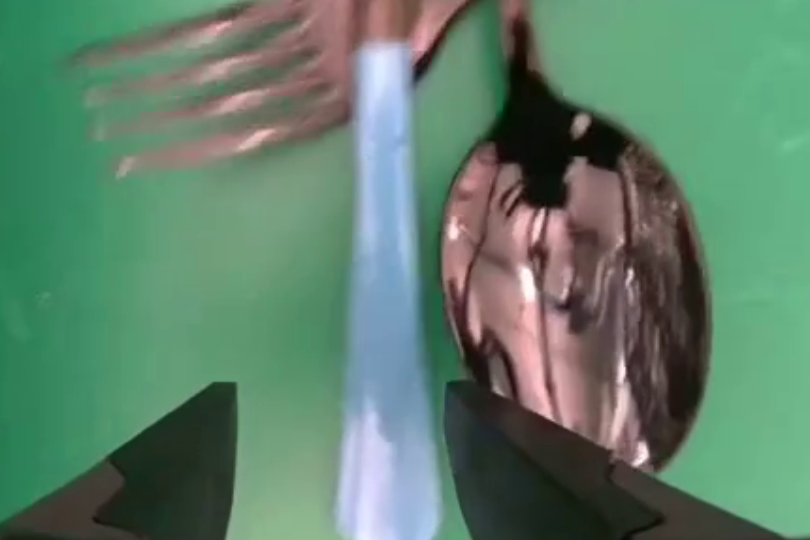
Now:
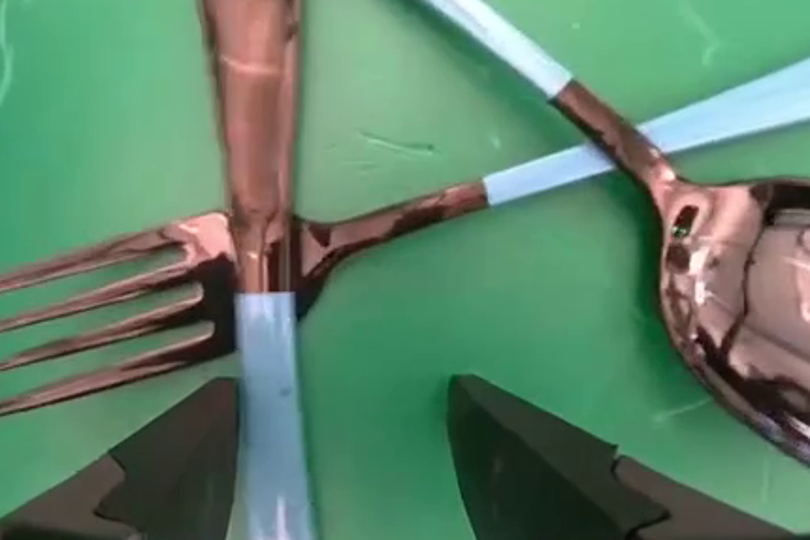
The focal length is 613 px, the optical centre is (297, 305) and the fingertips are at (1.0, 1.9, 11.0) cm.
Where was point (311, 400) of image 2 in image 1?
[426, 156]
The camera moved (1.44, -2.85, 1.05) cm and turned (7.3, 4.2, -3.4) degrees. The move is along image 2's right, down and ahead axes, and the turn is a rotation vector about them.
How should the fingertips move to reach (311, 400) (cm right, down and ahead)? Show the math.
Match in image 1: (426, 156)
Lens distortion: small
Without the rotation = (426, 156) rotated by (-7.3, -4.2, 3.4) degrees = (383, 244)
Parallax in y = 244 − 400 = -156 px
Pixels from centre = 244 − 305 = -61 px
Depth = (focal length × move down − pixels from centre × move ahead) ÷ parallax = (613 × (-2.85) − (-61) × 1.05) ÷ (-156) = (-1747.05 − (-64.05)) ÷ (-156) = -1683 ÷ (-156) = 10.8 cm
Right of the camera = (x − centre x) × depth ÷ focal length = (311 − 297) × 10.8 ÷ 613 = 0.2 cm
Down from the camera = (y − centre y) × depth ÷ focal length = (400 − 305) × 10.8 ÷ 613 = 1.7 cm
Offset = (right, down, depth) − fingertips = (0.2, 1.7, 10.8) − (1.0, 1.9, 11.0) = (-0.8, -0.2, -0.2) cm
Is that point where the fingertips would close? yes
